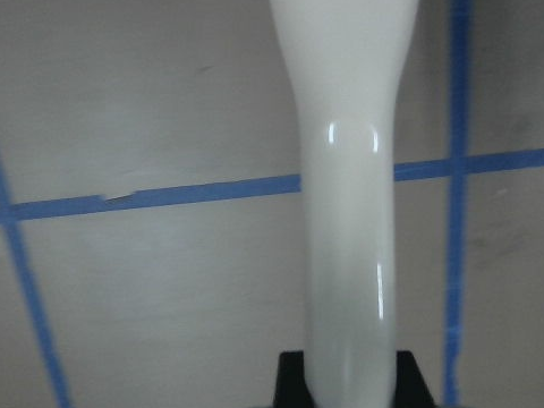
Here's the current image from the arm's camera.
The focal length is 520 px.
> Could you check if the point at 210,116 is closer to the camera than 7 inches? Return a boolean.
False
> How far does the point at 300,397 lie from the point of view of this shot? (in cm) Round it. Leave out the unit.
13
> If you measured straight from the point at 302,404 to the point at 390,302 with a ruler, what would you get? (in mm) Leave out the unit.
34
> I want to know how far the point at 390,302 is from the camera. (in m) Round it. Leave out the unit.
0.14
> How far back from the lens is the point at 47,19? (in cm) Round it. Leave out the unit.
25
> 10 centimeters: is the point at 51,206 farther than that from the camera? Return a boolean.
True
